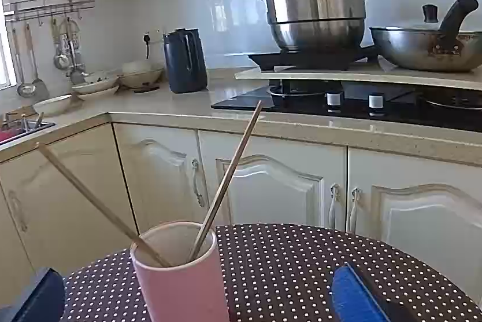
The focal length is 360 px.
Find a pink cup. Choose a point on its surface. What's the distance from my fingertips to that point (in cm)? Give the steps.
Where the fingertips would meet: pixel (202, 268), depth ≈ 12.9 cm
Pink cup: pixel (185, 297), depth ≈ 30.1 cm
Forward = object depth - fingertip depth = 30.1 - 12.9 = 17.2 cm
Right of the fingertips ≈ -1.4 cm
Down from the fingertips ≈ 7.6 cm
Straight-line distance = sqrt(forward^2 + right^2 + down^2) = sqrt(17.2^2 + (-1.4)^2 + 7.6^2) = 18.9 cm
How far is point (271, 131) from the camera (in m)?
0.755
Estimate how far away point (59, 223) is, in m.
1.099
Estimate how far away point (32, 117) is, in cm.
132.6
